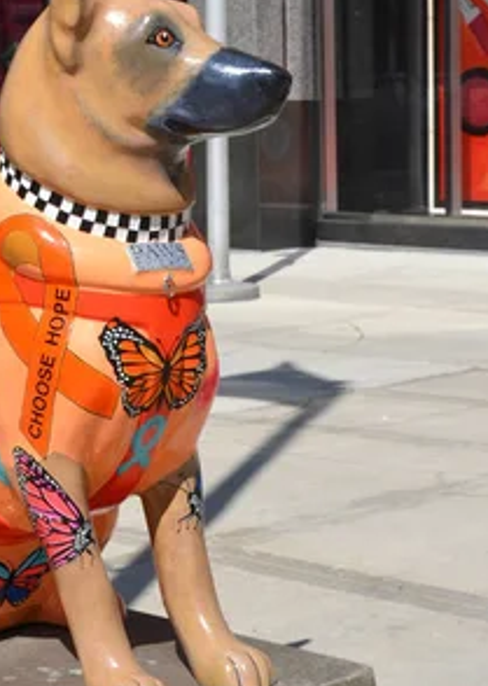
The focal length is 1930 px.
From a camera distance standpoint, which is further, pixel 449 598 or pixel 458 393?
pixel 458 393

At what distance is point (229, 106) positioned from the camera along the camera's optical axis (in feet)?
13.4

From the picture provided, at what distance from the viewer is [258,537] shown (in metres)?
7.68

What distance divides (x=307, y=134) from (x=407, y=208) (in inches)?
52.8

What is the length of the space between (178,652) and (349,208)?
53.3 feet

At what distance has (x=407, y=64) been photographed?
2003 cm

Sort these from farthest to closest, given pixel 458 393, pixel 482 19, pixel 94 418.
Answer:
pixel 482 19
pixel 458 393
pixel 94 418

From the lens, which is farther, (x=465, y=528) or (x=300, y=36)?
(x=300, y=36)

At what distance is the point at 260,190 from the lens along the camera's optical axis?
2000 cm

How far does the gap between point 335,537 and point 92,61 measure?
3827mm

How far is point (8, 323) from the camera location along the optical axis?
416cm

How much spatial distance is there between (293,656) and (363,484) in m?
4.10

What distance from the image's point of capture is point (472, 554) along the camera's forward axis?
734 cm

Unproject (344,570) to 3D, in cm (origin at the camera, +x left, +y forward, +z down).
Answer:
(-37, 713, 84)

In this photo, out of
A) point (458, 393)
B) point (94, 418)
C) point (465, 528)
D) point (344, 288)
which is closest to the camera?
point (94, 418)

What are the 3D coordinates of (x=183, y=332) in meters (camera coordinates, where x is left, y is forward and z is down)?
(0.13, 4.21, -0.02)

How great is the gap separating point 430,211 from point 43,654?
51.7 feet

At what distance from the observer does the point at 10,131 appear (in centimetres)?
421

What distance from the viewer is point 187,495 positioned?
4.40 metres

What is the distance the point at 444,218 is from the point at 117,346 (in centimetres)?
1593

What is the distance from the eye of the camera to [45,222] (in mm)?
4126

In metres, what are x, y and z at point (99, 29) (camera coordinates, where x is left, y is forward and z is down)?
(0.31, 4.15, -0.68)

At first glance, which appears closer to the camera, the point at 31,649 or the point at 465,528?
the point at 31,649
